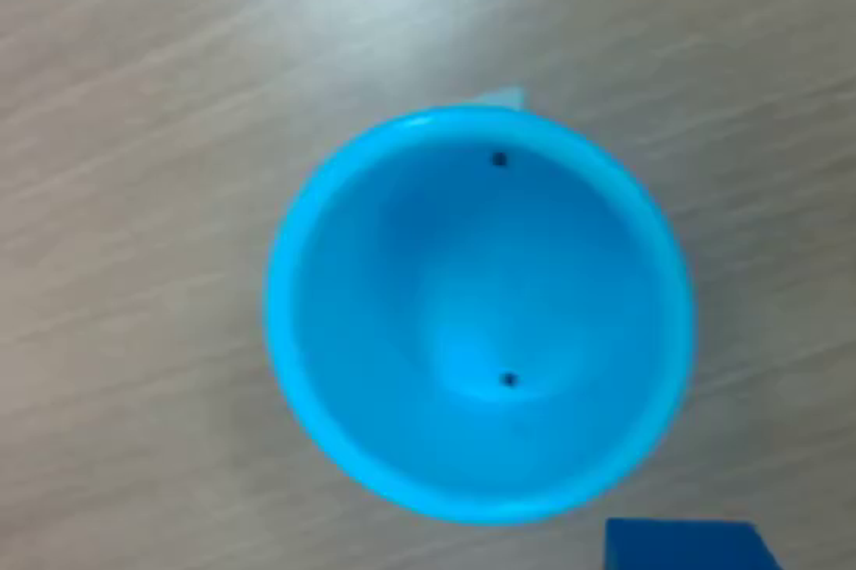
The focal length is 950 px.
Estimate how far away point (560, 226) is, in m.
0.279
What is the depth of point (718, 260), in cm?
28.2
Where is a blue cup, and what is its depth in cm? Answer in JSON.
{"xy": [479, 318], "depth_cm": 29.1}
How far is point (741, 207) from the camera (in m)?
0.278
